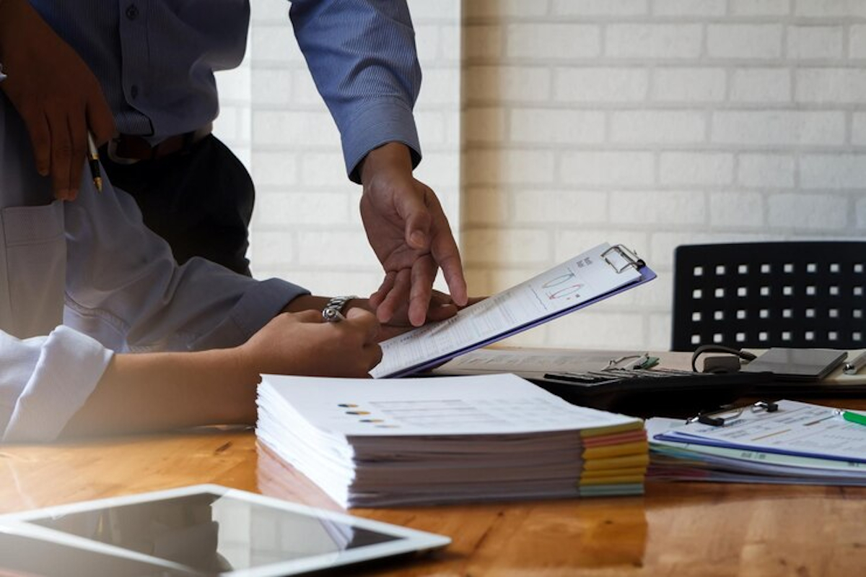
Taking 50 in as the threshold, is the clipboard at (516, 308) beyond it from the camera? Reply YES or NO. YES
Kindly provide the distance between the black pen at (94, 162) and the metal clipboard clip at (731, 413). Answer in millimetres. 723 mm
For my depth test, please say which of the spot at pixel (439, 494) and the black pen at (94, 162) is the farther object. the black pen at (94, 162)
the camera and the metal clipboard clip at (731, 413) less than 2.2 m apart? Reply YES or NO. YES
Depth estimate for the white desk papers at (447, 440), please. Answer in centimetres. 132.5 cm
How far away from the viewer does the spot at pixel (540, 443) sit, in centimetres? 134.0 cm
